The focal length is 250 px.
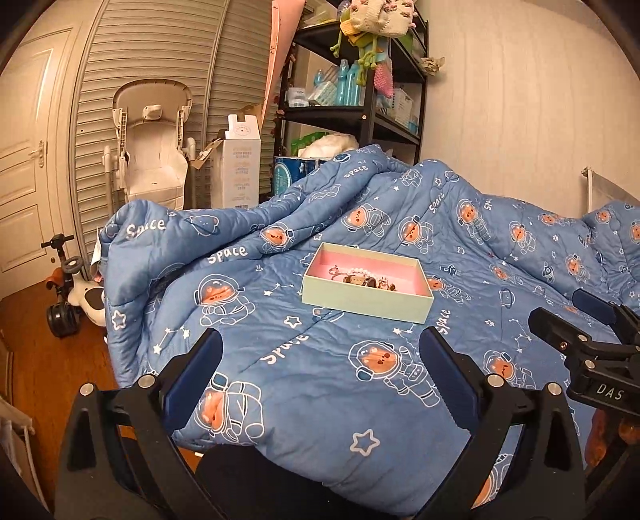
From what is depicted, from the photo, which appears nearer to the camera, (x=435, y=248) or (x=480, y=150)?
(x=435, y=248)

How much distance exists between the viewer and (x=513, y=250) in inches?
21.56

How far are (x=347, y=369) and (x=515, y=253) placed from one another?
62.3cm

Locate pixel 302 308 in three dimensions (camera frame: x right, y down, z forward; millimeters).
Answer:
(-25, 73, 354)

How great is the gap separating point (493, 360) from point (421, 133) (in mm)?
1506

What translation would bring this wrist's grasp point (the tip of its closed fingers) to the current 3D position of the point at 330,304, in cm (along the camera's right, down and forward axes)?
(1.7, 3.5, 23.7)

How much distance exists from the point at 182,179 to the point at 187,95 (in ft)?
1.716

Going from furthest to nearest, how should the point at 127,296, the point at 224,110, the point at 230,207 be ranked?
1. the point at 224,110
2. the point at 230,207
3. the point at 127,296

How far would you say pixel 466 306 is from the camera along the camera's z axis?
15.77 inches

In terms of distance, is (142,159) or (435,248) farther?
(142,159)

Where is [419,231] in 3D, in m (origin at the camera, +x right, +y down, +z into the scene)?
(0.249, -0.069, 0.577)

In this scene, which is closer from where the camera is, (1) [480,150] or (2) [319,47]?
(2) [319,47]

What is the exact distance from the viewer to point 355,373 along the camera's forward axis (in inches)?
9.92

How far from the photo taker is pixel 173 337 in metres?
0.271

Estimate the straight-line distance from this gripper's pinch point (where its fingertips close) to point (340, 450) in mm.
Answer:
135

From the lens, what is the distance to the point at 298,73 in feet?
5.654

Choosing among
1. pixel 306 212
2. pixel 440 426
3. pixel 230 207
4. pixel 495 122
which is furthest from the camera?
pixel 495 122

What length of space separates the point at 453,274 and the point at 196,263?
554 mm

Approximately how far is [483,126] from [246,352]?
1.648 m

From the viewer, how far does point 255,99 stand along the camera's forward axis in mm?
1520

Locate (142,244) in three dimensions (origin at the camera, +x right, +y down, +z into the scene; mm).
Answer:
(-267, -21, 301)

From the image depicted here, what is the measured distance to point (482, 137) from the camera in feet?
3.693

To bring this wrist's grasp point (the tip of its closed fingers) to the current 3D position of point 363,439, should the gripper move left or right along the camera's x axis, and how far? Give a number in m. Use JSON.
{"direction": "right", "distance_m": 0.039}

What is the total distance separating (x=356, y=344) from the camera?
0.976 feet

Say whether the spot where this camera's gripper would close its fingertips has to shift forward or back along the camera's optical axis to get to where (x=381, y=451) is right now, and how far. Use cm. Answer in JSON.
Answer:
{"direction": "forward", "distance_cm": 2.9}

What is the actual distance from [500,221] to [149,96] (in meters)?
1.628

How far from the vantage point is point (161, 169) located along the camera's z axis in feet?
3.615
